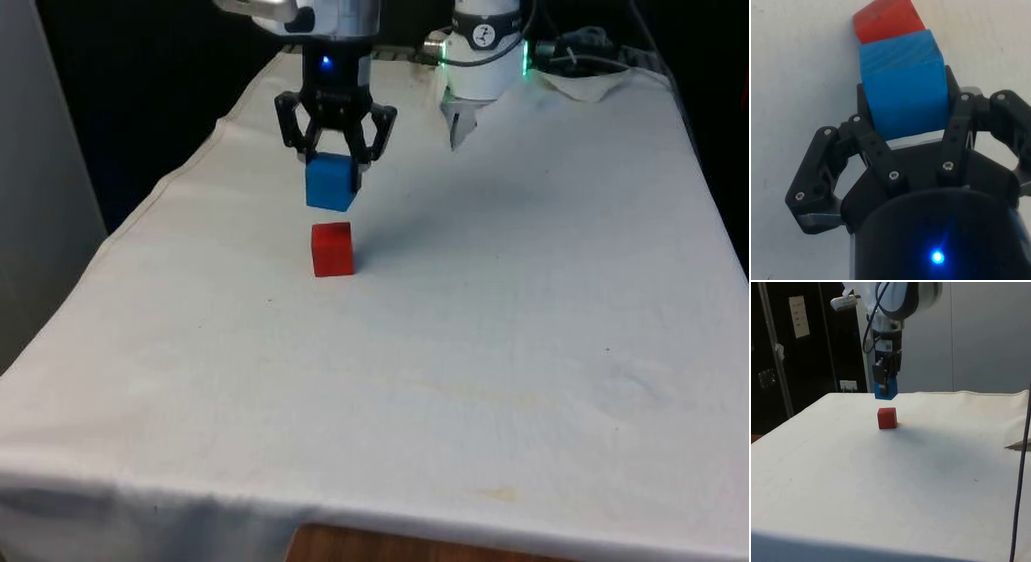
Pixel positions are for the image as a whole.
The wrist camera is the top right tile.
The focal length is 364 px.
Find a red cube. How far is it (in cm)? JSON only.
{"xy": [887, 17], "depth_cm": 28.3}
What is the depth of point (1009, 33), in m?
0.35
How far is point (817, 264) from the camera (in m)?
0.51
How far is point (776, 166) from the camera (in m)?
0.42
